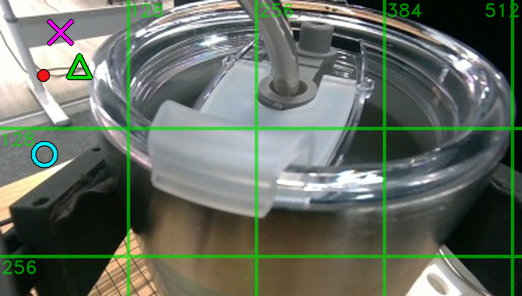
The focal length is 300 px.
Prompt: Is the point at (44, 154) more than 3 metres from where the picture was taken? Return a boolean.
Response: False

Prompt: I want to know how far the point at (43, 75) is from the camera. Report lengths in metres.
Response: Close to 1.77 metres.

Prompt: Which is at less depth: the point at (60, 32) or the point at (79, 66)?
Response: The point at (60, 32) is closer.

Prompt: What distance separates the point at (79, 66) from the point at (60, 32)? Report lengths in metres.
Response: Best guess: 0.38 metres.

